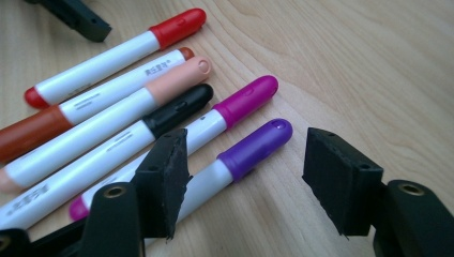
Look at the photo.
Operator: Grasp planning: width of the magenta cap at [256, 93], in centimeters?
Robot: 1.5 centimetres.
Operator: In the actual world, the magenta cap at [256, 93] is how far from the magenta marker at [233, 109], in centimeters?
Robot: 1.8 centimetres.
